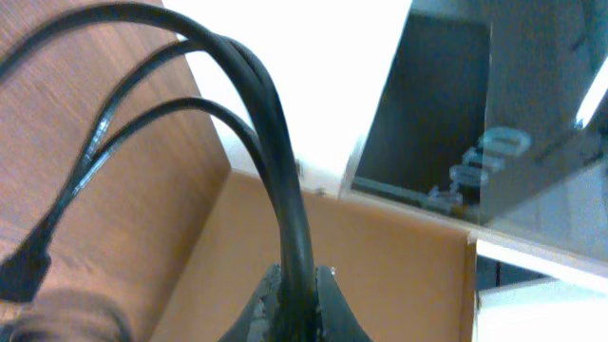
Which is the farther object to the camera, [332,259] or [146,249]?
[332,259]

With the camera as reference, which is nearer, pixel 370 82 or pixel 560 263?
pixel 370 82

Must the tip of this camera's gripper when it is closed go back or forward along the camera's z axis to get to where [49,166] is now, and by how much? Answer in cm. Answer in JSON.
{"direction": "forward", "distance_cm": 30.5}

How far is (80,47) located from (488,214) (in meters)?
1.060

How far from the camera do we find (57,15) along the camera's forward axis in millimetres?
357

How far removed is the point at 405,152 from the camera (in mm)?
879

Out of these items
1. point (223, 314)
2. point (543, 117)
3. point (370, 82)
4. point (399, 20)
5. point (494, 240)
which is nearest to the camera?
point (399, 20)

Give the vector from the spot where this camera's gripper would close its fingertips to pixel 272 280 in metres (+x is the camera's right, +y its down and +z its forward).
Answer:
(-0.007, -0.005, -0.015)

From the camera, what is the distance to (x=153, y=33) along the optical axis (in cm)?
51.5

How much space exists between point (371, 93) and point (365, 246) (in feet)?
1.757

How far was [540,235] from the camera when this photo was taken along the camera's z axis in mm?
918

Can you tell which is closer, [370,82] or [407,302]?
[370,82]

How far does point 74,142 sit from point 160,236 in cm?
34.5

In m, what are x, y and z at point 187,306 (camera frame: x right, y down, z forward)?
(-0.323, 0.372, 0.847)

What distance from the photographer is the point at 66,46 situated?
377mm

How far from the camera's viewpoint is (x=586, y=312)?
2.866 ft

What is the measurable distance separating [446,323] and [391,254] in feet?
0.756

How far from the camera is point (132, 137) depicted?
1.749 feet

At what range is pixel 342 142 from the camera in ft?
2.397

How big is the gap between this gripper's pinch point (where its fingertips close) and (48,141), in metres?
0.445

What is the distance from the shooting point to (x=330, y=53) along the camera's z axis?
0.510 m

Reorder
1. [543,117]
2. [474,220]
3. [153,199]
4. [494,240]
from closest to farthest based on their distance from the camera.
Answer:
[153,199]
[543,117]
[494,240]
[474,220]

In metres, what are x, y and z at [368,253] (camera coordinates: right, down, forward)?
(0.192, 0.248, 0.936)

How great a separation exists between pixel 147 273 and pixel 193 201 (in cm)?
20.6

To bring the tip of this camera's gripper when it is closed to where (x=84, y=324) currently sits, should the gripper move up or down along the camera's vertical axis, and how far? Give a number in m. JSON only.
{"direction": "down", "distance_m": 0.238}

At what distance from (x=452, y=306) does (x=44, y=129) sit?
0.994 m

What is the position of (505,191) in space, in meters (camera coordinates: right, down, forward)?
(0.575, 0.057, 0.875)
